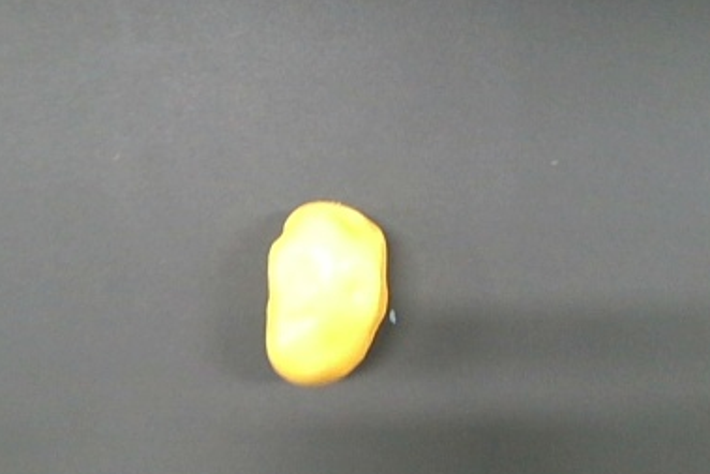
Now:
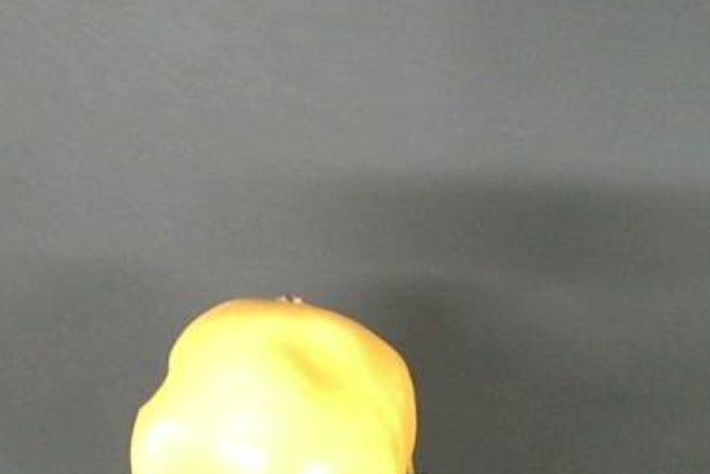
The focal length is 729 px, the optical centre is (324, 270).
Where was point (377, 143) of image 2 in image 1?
[460, 177]
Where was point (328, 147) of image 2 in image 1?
[431, 181]
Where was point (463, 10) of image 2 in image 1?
[506, 95]
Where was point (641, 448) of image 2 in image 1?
[645, 360]
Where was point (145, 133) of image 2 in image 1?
[315, 182]
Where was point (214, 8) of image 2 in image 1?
[357, 104]
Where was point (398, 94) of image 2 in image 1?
[471, 146]
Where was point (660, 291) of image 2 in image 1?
[643, 254]
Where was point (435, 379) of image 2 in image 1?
[508, 325]
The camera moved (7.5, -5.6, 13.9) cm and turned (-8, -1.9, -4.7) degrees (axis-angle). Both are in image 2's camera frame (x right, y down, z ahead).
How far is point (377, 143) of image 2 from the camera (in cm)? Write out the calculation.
In image 1: (460, 177)
Lens distortion: small
Without the rotation = (460, 177) rotated by (8, 1.9, 4.7) degrees = (501, 83)
Parallax in x = 501 - 377 = 124 px
Pixels from centre = 501 - 324 = 177 px
Depth = (focal length * move right - pixels from centre * move ahead) / parallax = (729 * 7.5 - 177 * 13.9) / 124 = (5467.5 - 2460.3) / 124 = 3007.2 / 124 = 24.3 cm
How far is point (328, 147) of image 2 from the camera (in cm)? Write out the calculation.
In image 1: (431, 181)
Lens distortion: small
Without the rotation = (431, 181) rotated by (8, 1.9, 4.7) degrees = (470, 85)
Parallax in x = 470 - 328 = 142 px
Pixels from centre = 470 - 324 = 146 px
Depth = (focal length * move right - pixels from centre * move ahead) / parallax = (729 * 7.5 - 146 * 13.9) / 142 = (5467.5 - 2029.4) / 142 = 3438.1 / 142 = 24.2 cm
